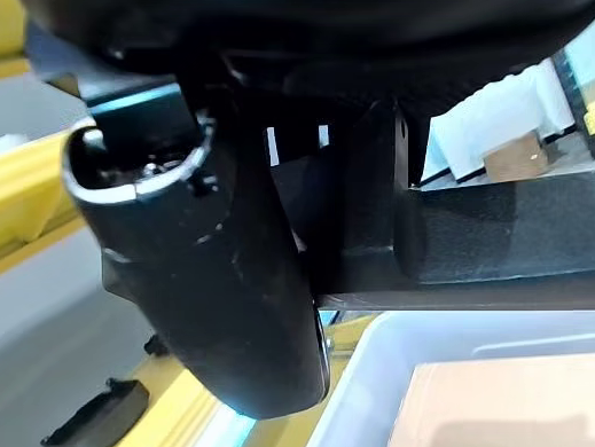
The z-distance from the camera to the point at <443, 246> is 0.065 m.
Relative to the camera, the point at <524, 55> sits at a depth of 0.056 m.
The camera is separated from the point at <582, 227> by 0.065 m.
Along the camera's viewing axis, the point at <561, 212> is 0.066 m out.
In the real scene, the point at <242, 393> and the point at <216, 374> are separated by 0.008 m, point to point.
